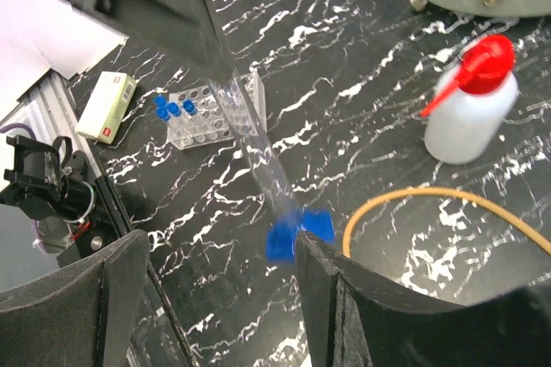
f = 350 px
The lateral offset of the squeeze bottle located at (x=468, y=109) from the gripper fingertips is 7.8 inches right.
